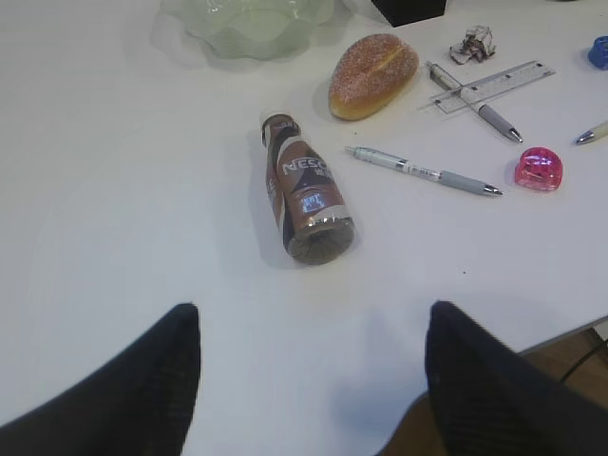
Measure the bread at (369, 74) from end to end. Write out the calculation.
Physical span ~ 10.0 cm
Edges: (332, 112), (402, 42)
Span in pixels = sqrt((402 - 332)**2 + (112 - 42)**2) = 99 px
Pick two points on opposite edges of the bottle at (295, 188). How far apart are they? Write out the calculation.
Physical span ~ 5.5 cm
Edges: (269, 198), (333, 176)
Span in pixels = sqrt((333 - 269)**2 + (198 - 176)**2) = 68 px
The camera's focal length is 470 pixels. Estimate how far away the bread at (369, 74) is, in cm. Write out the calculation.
Distance = focal length * physical span / span in pixels = 470 * 10.0 / 99 = 47.5 cm
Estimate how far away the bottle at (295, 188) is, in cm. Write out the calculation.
Distance = focal length * physical span / span in pixels = 470 * 5.5 / 68 = 38.0 cm
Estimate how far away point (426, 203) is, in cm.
42.0
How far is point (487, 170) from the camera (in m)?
0.440
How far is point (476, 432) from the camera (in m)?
0.090
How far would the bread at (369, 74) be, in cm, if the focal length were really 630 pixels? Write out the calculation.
Distance = focal length * physical span / span in pixels = 630 * 10.0 / 99 = 63.6 cm
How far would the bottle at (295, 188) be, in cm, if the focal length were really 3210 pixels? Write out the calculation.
Distance = focal length * physical span / span in pixels = 3210 * 5.5 / 68 = 259.6 cm
